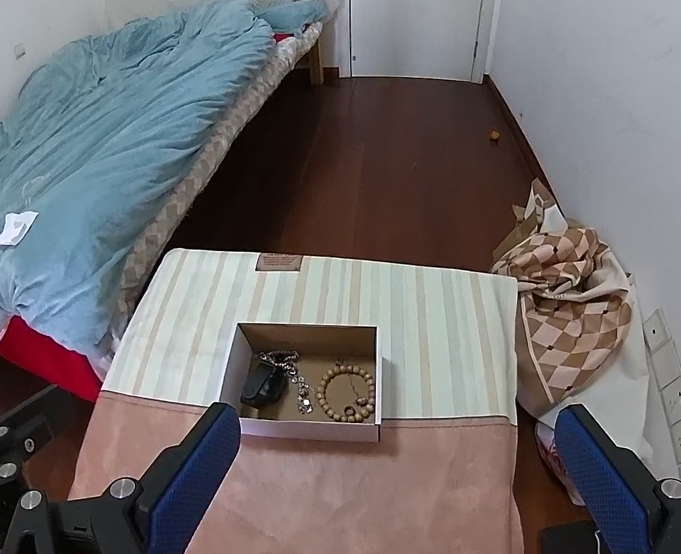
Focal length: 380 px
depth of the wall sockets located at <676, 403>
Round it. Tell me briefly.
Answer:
Looks like 0.52 metres.
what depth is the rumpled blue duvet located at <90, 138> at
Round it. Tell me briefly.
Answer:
Close to 0.77 metres.
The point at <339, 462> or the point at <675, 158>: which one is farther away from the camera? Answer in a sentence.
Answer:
The point at <675, 158> sits farther back.
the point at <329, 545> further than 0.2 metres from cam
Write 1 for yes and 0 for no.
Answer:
1
